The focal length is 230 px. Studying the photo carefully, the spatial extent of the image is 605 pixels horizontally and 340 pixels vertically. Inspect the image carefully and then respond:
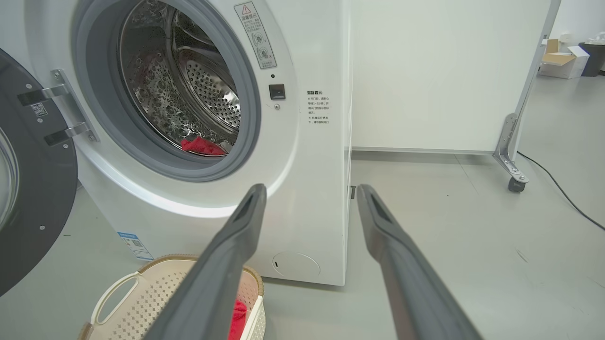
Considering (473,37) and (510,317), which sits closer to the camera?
(510,317)

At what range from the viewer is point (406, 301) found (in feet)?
0.208

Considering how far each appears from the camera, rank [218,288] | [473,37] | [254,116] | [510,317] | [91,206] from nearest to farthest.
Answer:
[218,288] → [254,116] → [510,317] → [473,37] → [91,206]

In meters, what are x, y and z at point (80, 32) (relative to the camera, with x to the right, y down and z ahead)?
(-0.331, -0.232, 0.326)

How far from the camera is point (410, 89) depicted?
80.7cm

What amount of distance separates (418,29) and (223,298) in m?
0.911

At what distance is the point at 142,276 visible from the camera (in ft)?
1.556

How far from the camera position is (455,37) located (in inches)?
27.14

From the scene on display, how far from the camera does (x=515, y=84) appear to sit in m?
0.722

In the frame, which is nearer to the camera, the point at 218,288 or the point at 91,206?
the point at 218,288

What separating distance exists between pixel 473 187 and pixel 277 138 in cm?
80.6

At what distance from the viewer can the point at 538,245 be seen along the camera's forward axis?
23.22 inches

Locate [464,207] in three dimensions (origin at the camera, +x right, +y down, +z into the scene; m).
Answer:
(0.531, 0.065, 0.741)

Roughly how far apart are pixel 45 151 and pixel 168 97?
1.250ft

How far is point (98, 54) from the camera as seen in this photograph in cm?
36.9

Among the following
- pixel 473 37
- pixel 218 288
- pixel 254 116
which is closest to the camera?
pixel 218 288

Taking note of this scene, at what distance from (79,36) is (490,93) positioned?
1.065 metres

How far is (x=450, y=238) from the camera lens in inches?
25.41

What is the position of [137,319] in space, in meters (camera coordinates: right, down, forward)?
(-0.335, 0.270, 0.458)

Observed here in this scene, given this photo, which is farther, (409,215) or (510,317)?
(409,215)

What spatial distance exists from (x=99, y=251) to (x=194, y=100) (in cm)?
57.3

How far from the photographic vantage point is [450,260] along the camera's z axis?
0.587 meters

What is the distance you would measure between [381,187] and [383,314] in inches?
19.18
